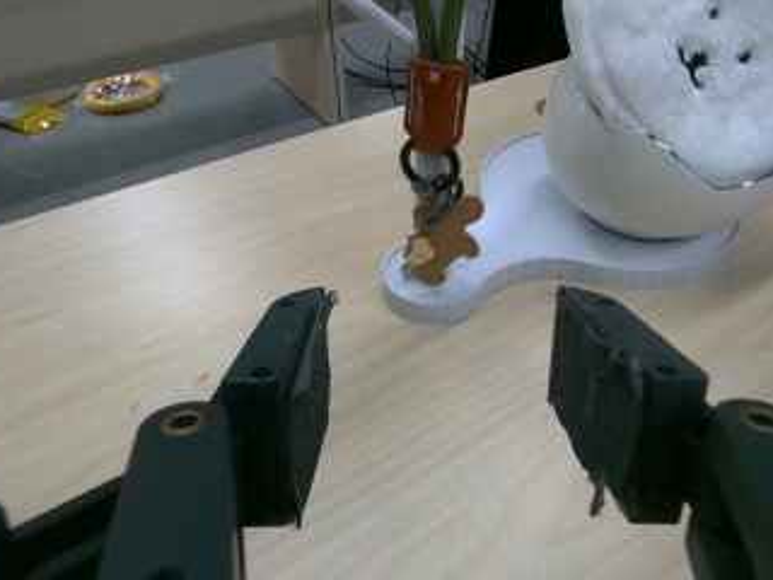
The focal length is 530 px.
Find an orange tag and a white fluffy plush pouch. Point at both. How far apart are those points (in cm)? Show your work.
Orange tag: pixel (438, 80), depth ≈ 20.3 cm
White fluffy plush pouch: pixel (723, 76), depth ≈ 25.5 cm
Difference across the image ≈ 14.5 cm
Depth difference = 25.5 - 20.3 = 5.2 cm
Distance = sqrt(difference across the image^2 + depth difference^2) = sqrt(14.5^2 + 5.2^2) = 15.4 cm
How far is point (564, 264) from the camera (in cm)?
30.2
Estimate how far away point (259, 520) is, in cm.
7.6
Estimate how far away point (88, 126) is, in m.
1.776
